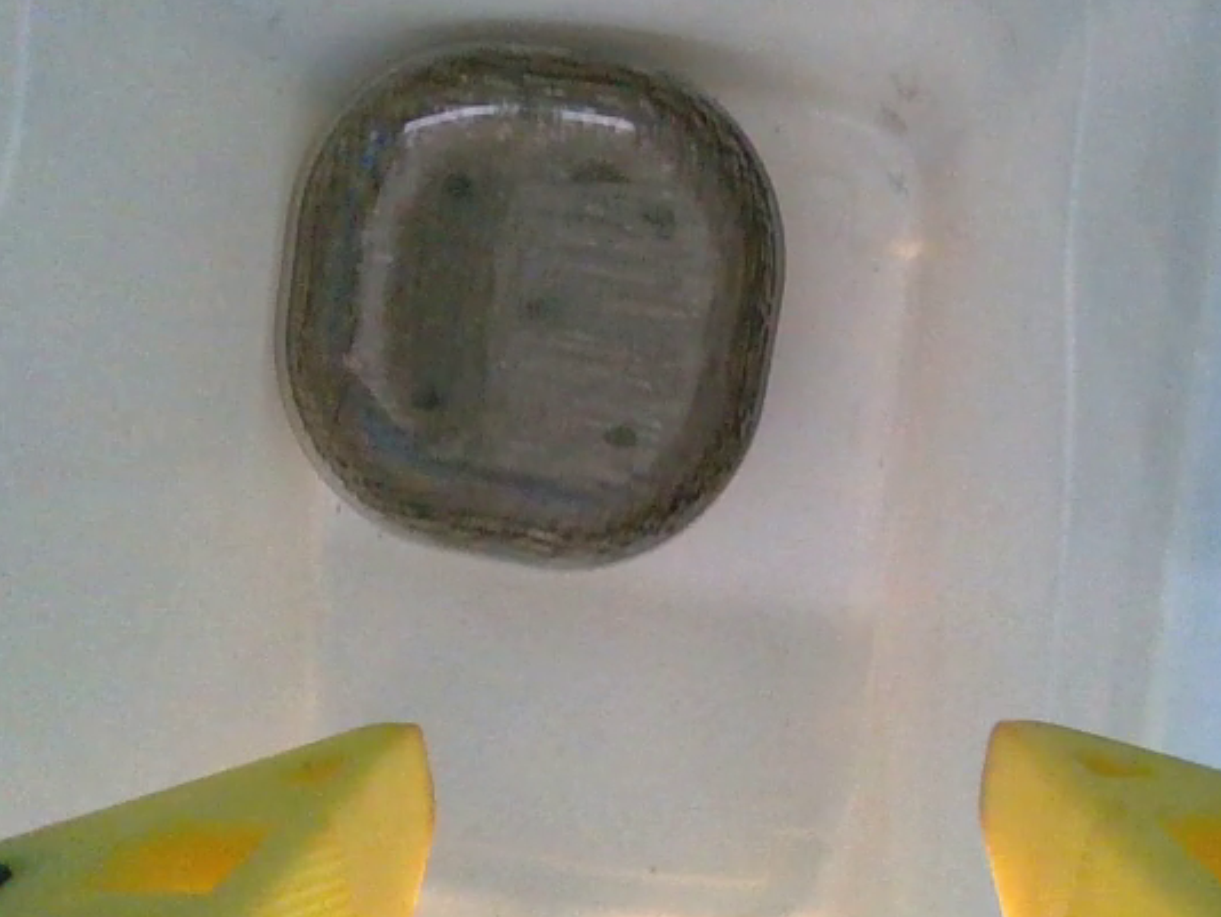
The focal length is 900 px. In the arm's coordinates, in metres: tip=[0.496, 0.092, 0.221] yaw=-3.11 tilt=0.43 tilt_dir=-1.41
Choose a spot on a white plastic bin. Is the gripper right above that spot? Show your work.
White plastic bin: at (751, 796)
Going straight down, the gripper lands at: (737, 516)
Gap right in the picture ≈ 0.004 m
Gap up in the picture ≈ -0.096 m
Picture right, in the arm's axes = (cos(yaw), sin(yaw)) = (cos(-3.11), sin(-3.11)) = (-1.000, -0.032)
Picture up, in the arm's axes = (-sin(yaw), cos(yaw)) = (0.032, -1.000)
Move = gap right × picture right + gap up × picture up = 0.004 × (-1.000, -0.032) + (-0.096) × (0.032, -1.000) = (-0.007, 0.096) m
Target = tip + move = (0.496, 0.092) + (-0.007, 0.096) = (0.489, 0.188) m
Length of the move = √((-0.007)² + 0.096²) = 0.096 m
Lined up (within 0.02 m)? 0.096 ≥ 0.02, so no
